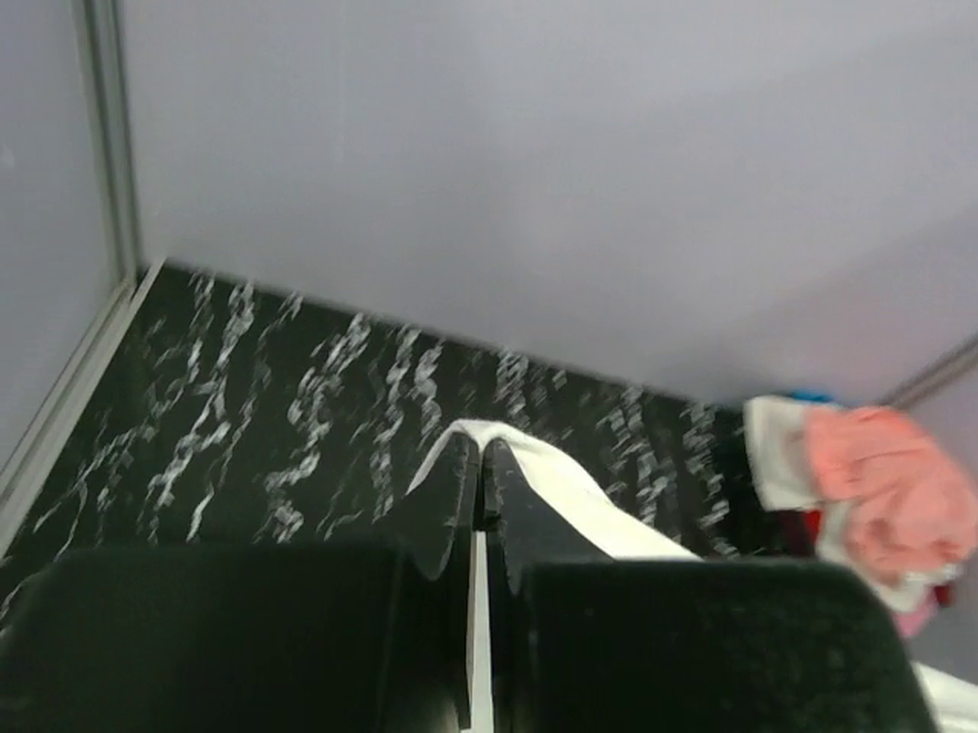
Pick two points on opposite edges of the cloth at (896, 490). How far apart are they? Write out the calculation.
True span ≈ 23.1 cm
Edges: (855, 410), (937, 570)
Span in pixels = √((937 − 855)² + (570 − 410)²) = 180 px
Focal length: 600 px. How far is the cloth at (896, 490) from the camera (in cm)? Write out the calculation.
Distance = focal length × true span / span in pixels = 600 × 23.1 / 180 = 77.0 cm
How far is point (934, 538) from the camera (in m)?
0.76
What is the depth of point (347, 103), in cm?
61.9
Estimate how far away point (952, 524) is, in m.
0.78
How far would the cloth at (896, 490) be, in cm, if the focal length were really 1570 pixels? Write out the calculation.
Distance = focal length × true span / span in pixels = 1570 × 23.1 / 180 = 201.5 cm
